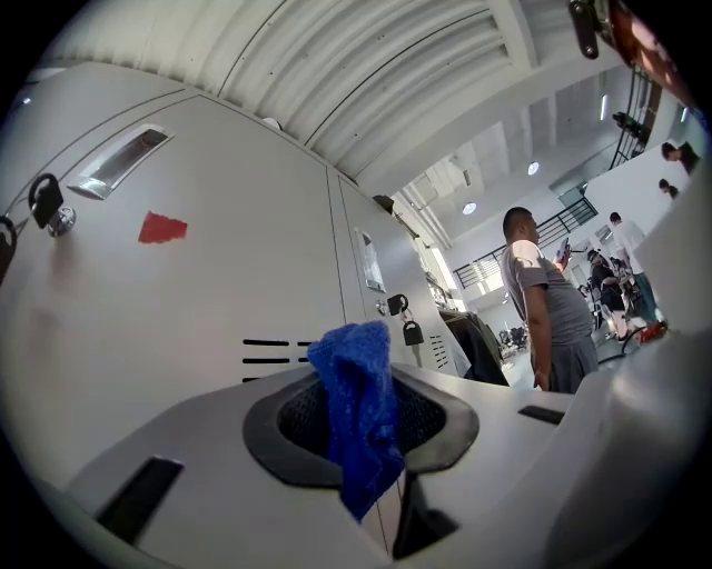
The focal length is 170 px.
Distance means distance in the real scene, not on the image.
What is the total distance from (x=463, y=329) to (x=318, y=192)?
45.07 inches

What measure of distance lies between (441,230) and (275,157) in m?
5.97

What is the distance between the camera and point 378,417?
0.211 ft

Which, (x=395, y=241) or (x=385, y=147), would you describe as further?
(x=385, y=147)

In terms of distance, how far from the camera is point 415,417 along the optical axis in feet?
0.21

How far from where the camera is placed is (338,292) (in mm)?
160

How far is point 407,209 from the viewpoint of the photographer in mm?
4109

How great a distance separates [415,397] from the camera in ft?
0.21

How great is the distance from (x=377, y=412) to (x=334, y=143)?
1.52 m

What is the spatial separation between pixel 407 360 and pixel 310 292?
14.9 cm

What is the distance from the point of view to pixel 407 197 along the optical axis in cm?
397.9

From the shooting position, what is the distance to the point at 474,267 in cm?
527.7

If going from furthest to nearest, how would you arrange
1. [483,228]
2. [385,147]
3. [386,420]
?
[483,228] → [385,147] → [386,420]

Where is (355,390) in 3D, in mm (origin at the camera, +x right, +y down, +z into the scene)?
(0, 51, 71)

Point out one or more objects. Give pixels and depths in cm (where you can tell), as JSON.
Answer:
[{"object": "cloth", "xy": [358, 411], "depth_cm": 6.7}, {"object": "person", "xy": [546, 307]}, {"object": "door", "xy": [144, 322]}]

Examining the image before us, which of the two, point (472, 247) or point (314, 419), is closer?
point (314, 419)

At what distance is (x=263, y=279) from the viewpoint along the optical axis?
0.356 ft

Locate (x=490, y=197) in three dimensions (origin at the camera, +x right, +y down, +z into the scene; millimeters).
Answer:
(4436, -2846, 4332)
